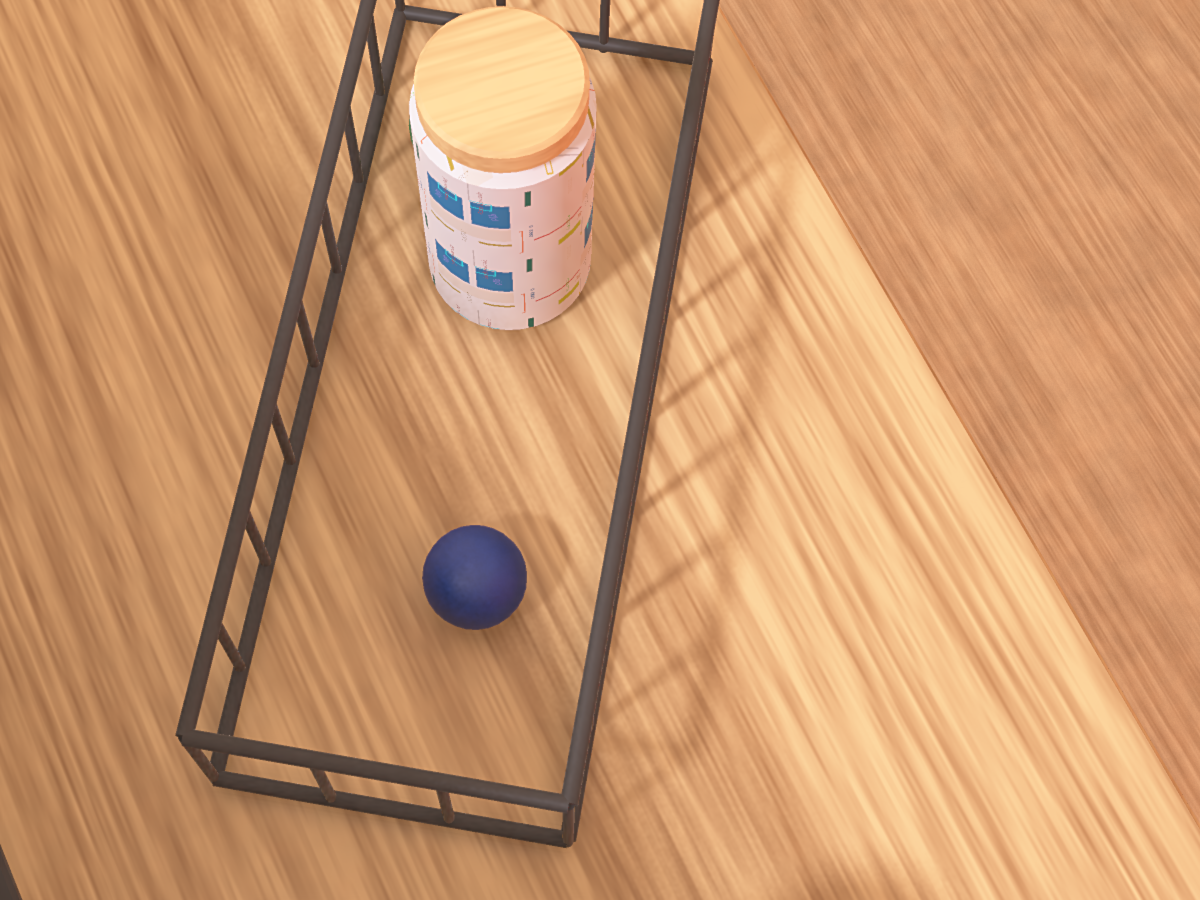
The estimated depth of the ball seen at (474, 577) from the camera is 0.802 m.
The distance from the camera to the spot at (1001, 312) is 1.826 m.
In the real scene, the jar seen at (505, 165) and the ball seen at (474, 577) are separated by 0.165 m, point to point.
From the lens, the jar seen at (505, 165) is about 0.751 m away.
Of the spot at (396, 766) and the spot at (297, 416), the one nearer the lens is the spot at (396, 766).
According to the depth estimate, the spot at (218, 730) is 0.814 m from the camera.
